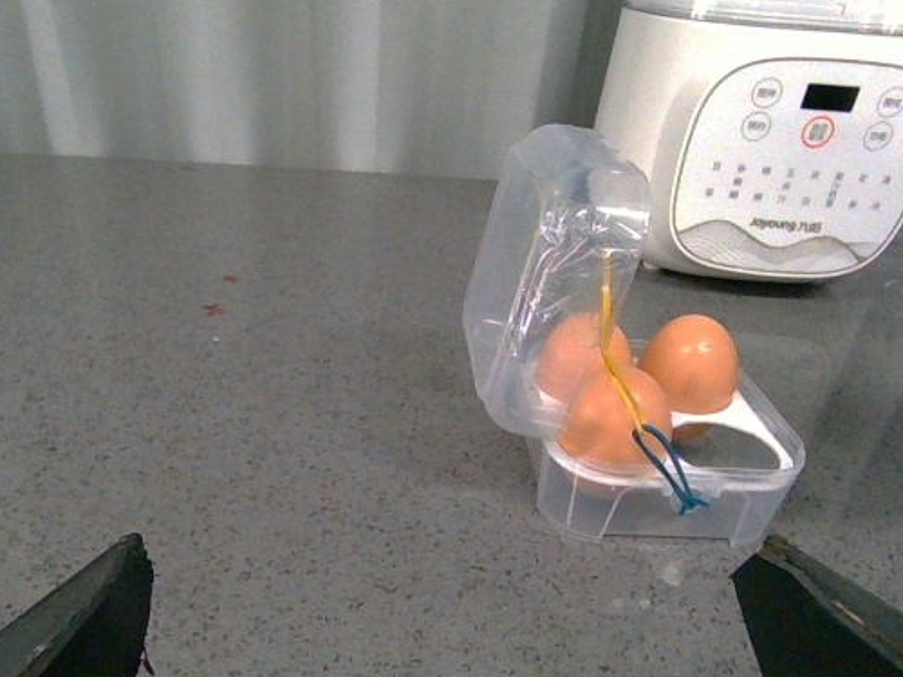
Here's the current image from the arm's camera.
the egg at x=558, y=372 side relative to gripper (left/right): right
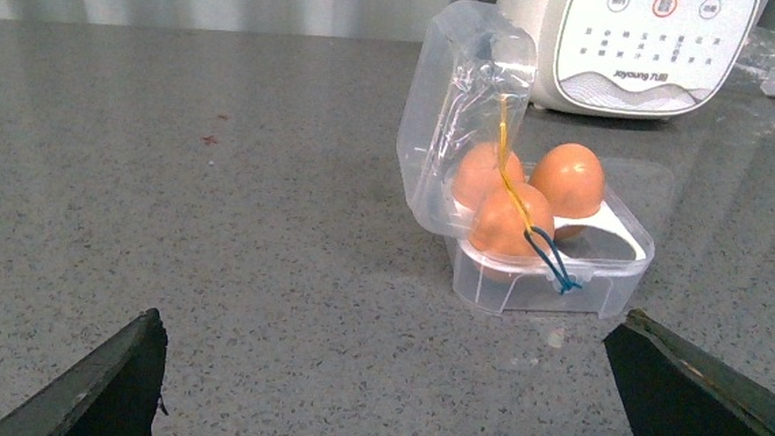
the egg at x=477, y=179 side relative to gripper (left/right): right
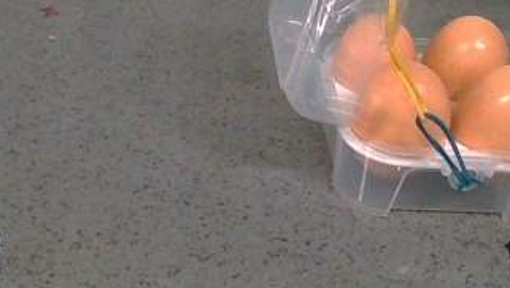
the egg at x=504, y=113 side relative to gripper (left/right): right
